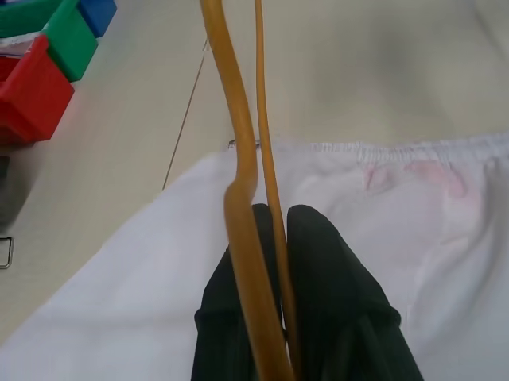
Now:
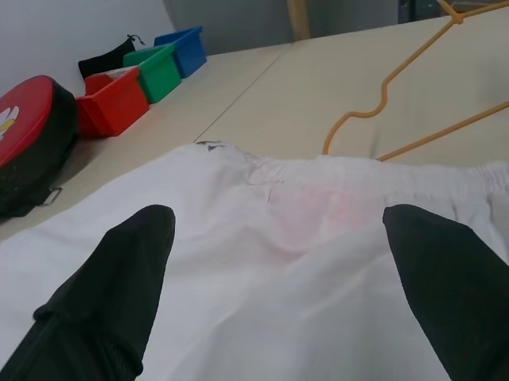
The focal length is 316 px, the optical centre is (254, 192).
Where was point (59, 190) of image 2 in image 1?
[9, 240]
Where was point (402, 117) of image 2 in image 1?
[429, 75]
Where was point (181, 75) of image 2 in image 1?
[96, 34]
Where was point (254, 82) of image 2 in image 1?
[209, 37]
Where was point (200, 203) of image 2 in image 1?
hidden
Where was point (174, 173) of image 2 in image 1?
[207, 195]
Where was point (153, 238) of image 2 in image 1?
on the gripper
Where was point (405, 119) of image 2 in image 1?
[434, 77]
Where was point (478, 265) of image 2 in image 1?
on the gripper
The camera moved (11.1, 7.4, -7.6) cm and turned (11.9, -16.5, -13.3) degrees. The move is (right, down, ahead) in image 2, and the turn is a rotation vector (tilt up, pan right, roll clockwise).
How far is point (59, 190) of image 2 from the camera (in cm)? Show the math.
Match in image 1: (9, 240)
Lens distortion: small
Corrected for the turn = (9, 240) rotated by (-11.9, 16.5, 13.3) degrees = (115, 255)
Disparity in y = 255 - 190 = 65 px
Pixels from centre = 255 - 192 = 63 px
Depth = (focal length × move down - pixels from centre × move ahead) / disparity = (316 × 7.4 - 63 × (-7.6)) / 65 = (2338.4 - (-478.8)) / 65 = 2817.2 / 65 = 43.3 cm
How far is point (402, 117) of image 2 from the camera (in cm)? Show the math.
Match in image 1: (429, 75)
Lens distortion: small
Corrected for the turn = (429, 75) rotated by (-11.9, 16.5, 13.3) degrees = (583, 188)
Disparity in x = 583 - 402 = 181 px
Pixels from centre = 583 - 254 = 329 px
Depth = (focal length × move right - pixels from centre × move ahead) / disparity = (316 × 11.1 - 329 × (-7.6)) / 181 = (3507.6 - (-2500.4)) / 181 = 6008 / 181 = 33.2 cm
